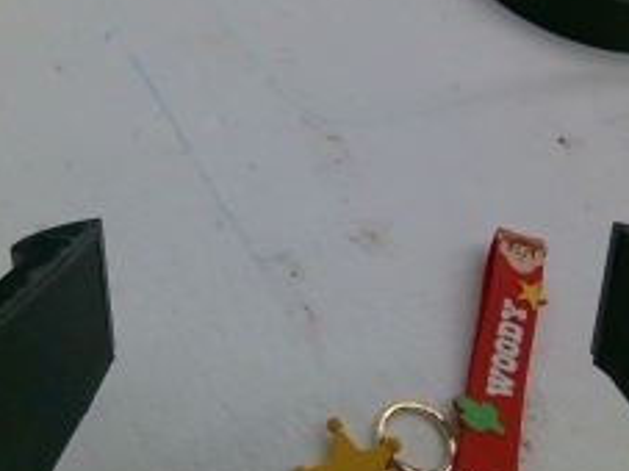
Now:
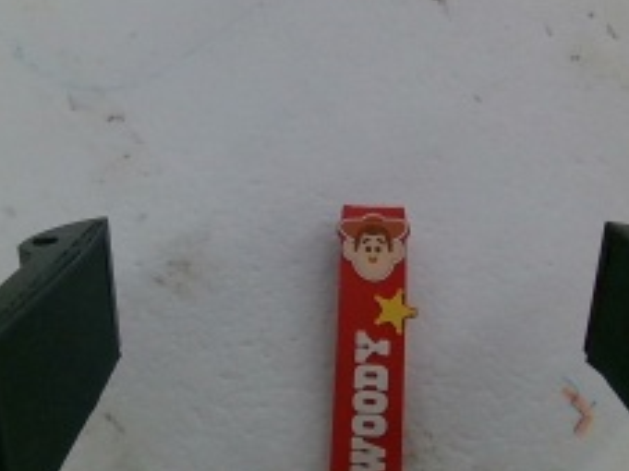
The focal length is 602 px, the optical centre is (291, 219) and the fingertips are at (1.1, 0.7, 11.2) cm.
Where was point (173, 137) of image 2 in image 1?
[373, 161]
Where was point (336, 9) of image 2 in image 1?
[493, 127]
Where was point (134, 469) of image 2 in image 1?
[319, 345]
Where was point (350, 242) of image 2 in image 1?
[505, 246]
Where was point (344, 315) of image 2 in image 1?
[497, 287]
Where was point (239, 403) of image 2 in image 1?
[402, 329]
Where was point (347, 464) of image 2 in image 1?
[485, 382]
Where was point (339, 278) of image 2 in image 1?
[493, 266]
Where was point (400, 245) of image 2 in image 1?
[540, 257]
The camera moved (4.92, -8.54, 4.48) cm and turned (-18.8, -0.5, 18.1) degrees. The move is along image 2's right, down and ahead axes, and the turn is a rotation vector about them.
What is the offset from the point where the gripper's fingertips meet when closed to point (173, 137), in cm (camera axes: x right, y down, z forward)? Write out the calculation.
In image 1: (373, 161)
Lens distortion: small
Without the rotation = (373, 161) rotated by (18.8, 0.5, -18.1) degrees = (329, -77)
Parallax in y = -77 - 137 = -214 px
Pixels from centre = -77 - 219 = -296 px
Depth = (focal length * move down - pixels from centre * move ahead) / parallax = (602 * (-8.54) - (-296) * 4.48) / (-214) = (-5141.08 - (-1326.08)) / (-214) = -3815 / (-214) = 17.8 cm
Right of the camera = (x - centre x) * depth / focal length = (173 - 291) * 17.8 / 602 = -3.5 cm
Down from the camera = (y - centre y) * depth / focal length = (137 - 219) * 17.8 / 602 = -2.4 cm
Offset = (right, down, depth) - fingertips = (-3.5, -2.4, 17.8) - (1.1, 0.7, 11.2) = (-4.6, -3.1, 6.6) cm
Would closing now pinch that exact spot? no
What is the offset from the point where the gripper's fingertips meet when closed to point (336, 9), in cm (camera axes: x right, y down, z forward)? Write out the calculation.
In image 1: (493, 127)
Lens distortion: small
Without the rotation = (493, 127) rotated by (18.8, 0.5, -18.1) degrees = (448, -163)
Parallax in y = -163 - 9 = -172 px
Pixels from centre = -163 - 219 = -382 px
Depth = (focal length * move down - pixels from centre * move ahead) / parallax = (602 * (-8.54) - (-382) * 4.48) / (-172) = (-5141.08 - (-1711.36)) / (-172) = -3429.72 / (-172) = 19.9 cm
Right of the camera = (x - centre x) * depth / focal length = (336 - 291) * 19.9 / 602 = 1.5 cm
Down from the camera = (y - centre y) * depth / focal length = (9 - 219) * 19.9 / 602 = -6.9 cm
Offset = (right, down, depth) - fingertips = (1.5, -6.9, 19.9) - (1.1, 0.7, 11.2) = (0.4, -7.6, 8.7) cm
Would closing now pinch that exact spot? no
